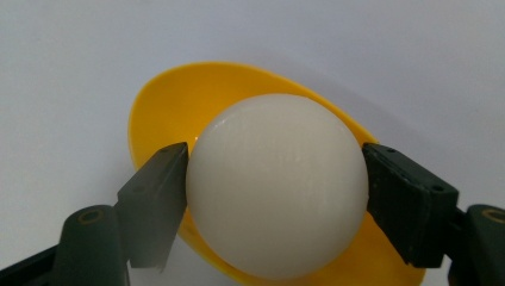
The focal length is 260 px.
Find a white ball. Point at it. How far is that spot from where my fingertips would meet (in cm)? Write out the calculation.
Where the fingertips would meet: pixel (272, 162), depth ≈ 11.2 cm
White ball: pixel (278, 178), depth ≈ 7.3 cm
Forward = object depth − fingertip depth = 7.3 − 11.2 = -3.9 cm
Right of the fingertips ≈ -0.1 cm
Down from the fingertips ≈ 0.2 cm
Straight-line distance = √(forward² + right² + down²) = √((-3.9)² + (-0.1)² + 0.2²) = 3.9 cm
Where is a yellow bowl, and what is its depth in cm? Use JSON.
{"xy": [186, 95], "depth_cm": 12.1}
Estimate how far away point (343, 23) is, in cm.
17.3
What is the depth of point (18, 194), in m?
0.17
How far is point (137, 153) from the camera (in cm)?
10.1
